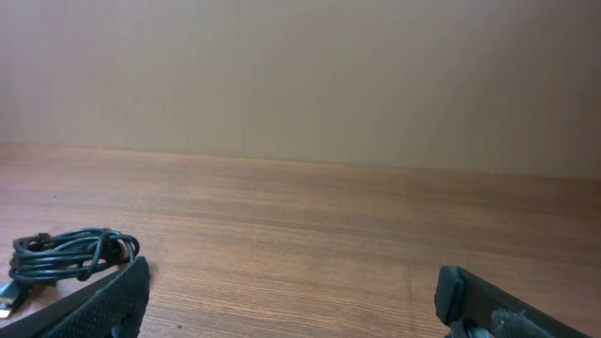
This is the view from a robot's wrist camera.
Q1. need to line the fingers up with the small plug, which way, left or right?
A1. left

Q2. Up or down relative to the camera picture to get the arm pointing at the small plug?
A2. down

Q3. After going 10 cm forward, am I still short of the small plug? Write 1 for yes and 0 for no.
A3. 1

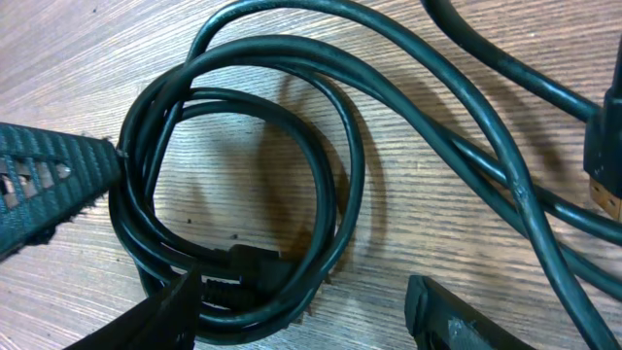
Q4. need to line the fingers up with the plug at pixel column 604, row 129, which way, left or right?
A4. right

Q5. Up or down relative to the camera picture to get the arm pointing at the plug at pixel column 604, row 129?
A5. up

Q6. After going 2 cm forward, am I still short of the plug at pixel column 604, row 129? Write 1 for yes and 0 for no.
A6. 0

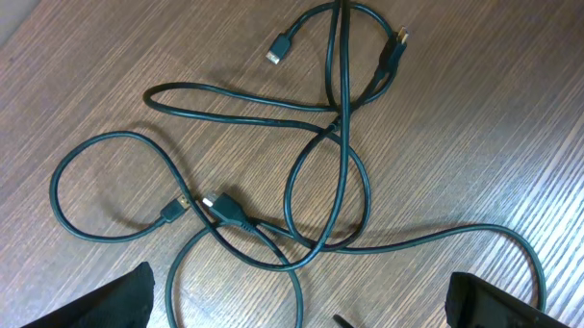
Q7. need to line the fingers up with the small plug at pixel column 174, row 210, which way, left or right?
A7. left

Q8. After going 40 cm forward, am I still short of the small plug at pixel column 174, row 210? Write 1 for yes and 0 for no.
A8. 0

